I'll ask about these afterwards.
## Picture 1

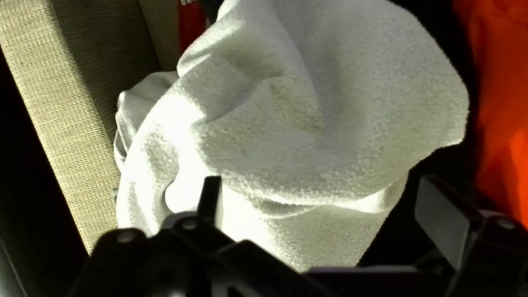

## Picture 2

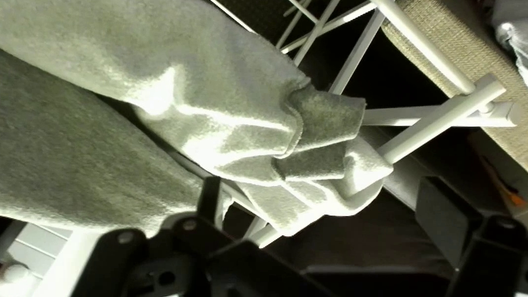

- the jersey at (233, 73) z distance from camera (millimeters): 256
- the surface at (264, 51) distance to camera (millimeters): 270
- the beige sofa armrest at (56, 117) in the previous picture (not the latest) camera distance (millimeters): 497
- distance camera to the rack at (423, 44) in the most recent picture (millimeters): 255
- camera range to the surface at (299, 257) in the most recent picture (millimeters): 1317
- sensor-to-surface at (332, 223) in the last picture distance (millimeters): 1254
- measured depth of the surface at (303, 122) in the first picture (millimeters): 225
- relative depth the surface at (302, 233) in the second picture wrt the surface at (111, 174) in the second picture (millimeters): 1082
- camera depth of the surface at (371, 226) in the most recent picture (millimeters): 1132
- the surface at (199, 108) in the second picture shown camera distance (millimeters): 260
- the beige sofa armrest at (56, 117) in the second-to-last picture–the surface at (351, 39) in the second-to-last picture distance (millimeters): 428
